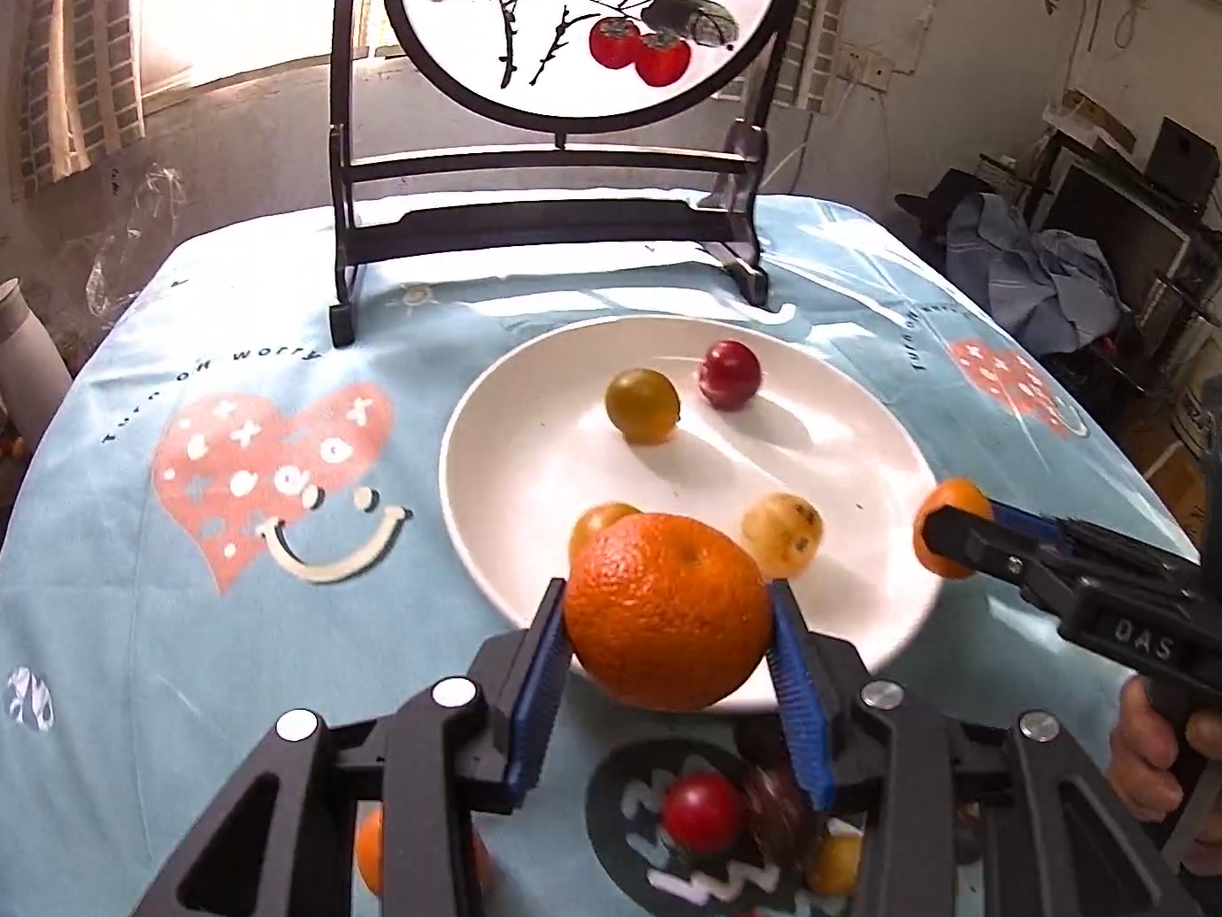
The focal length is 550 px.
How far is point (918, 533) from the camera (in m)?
0.190
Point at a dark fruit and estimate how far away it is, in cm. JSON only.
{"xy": [778, 812], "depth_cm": 15.0}
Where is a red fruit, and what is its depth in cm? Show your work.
Pixel: (731, 373)
Edges: (705, 399), (752, 351)
Apparent size = √((752 - 705)² + (399 - 351)²) = 67 px
True size ≈ 4.1 cm
Distance = focal length · true size / apparent size = 550 · 4.1 / 67 = 33.7 cm
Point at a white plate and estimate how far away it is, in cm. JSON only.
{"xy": [534, 493], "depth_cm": 26.3}
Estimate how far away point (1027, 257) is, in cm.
95.7
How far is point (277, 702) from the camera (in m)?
0.161
